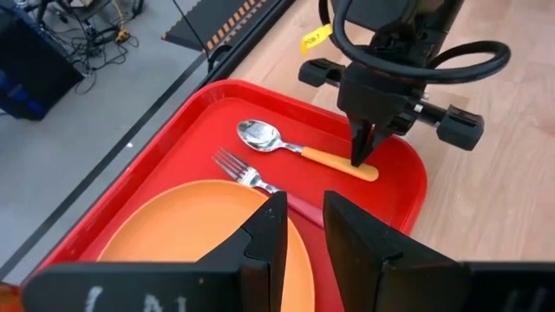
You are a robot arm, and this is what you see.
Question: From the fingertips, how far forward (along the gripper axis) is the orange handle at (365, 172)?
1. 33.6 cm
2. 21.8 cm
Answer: 2

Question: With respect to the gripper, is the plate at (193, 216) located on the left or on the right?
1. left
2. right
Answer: 1

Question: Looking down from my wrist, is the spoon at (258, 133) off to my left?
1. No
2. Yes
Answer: 2

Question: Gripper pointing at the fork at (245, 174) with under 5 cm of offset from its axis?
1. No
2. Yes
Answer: 1

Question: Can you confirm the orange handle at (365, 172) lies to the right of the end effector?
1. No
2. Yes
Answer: 2

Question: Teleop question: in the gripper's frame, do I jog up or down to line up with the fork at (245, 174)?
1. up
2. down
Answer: 2

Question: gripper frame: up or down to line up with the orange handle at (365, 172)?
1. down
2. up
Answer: 1

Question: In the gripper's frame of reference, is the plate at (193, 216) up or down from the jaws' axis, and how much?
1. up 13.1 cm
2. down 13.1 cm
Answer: 2

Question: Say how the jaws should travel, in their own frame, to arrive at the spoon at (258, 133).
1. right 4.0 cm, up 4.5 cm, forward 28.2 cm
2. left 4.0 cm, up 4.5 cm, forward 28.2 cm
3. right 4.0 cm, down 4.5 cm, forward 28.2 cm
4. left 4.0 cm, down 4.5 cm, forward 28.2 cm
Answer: 4

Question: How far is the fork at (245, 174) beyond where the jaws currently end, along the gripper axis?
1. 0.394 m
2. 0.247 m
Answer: 2

